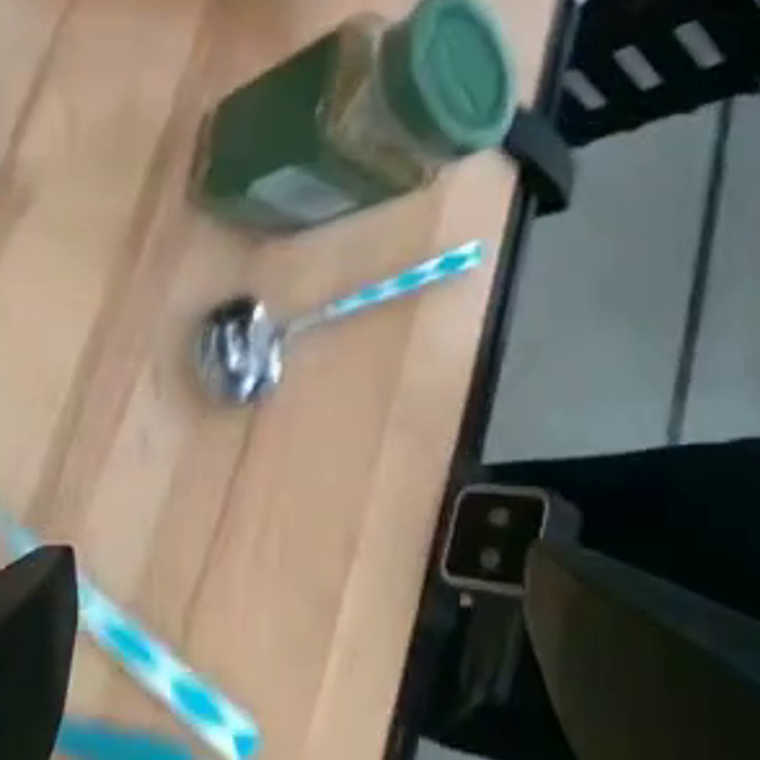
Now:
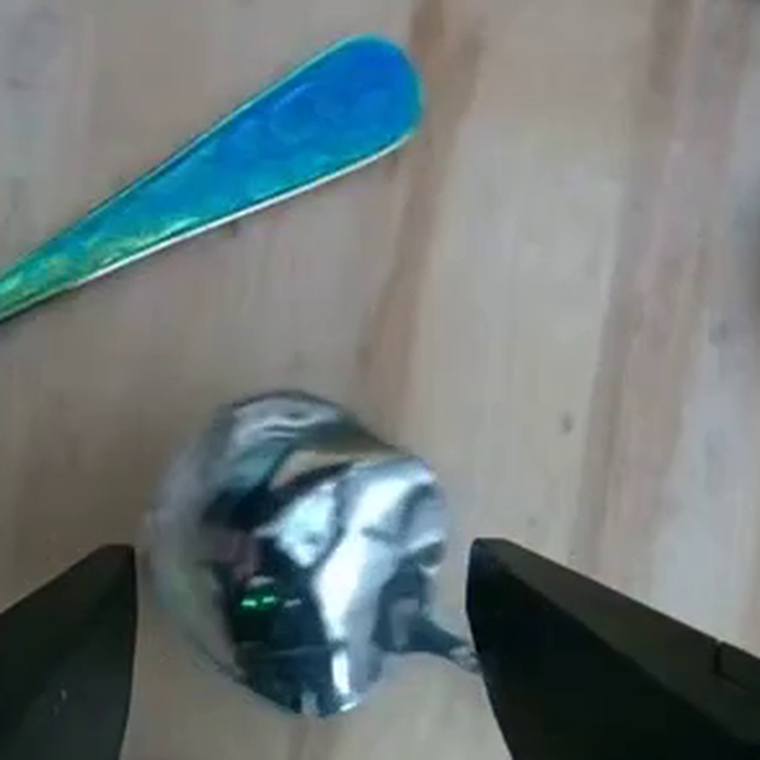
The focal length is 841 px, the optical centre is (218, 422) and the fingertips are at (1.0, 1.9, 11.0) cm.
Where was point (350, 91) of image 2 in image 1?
out of view
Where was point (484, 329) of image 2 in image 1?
[8, 340]
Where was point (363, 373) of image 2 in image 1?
out of view
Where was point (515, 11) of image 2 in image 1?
[55, 183]
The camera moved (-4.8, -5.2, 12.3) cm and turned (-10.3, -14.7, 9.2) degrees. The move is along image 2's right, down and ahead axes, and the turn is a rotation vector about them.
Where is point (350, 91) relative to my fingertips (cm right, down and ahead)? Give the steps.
In image 1: out of view, so can't triangulate
Estimated depth ~ 12.2 cm
Right of the camera = (x - centre x) * depth / focal length = (350 - 218) * 12.2 / 841 = 1.9 cm
Down from the camera = (y - centre y) * depth / focal length = (91 - 422) * 12.2 / 841 = -4.8 cm
From the fingertips = (right, down, depth) - fingertips = (1.9, -4.8, 12.2) - (1.0, 1.9, 11.0) = (0.9, -6.7, 1.2) cm
Between the fingers? no
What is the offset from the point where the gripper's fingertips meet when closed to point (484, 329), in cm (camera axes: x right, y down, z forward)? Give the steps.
In image 1: (8, 340)
Lens distortion: small
Corrected for the turn = (8, 340) rotated by (10.3, 14.7, -9.2) degrees = (202, 206)
Disparity in x = 202 - 484 = -282 px
Pixels from centre = 202 - 218 = -16 px
Depth = (focal length * move right - pixels from centre * move ahead) / disparity = (841 * (-4.8) - (-16) * 12.3) / (-282) = (-4036.8 - (-196.8)) / (-282) = -3840 / (-282) = 13.6 cm
Right of the camera = (x - centre x) * depth / focal length = (484 - 218) * 13.6 / 841 = 4.3 cm
Down from the camera = (y - centre y) * depth / focal length = (329 - 422) * 13.6 / 841 = -1.5 cm
From the fingertips = (right, down, depth) - fingertips = (4.3, -1.5, 13.6) - (1.0, 1.9, 11.0) = (3.3, -3.4, 2.6) cm
Between the fingers? no
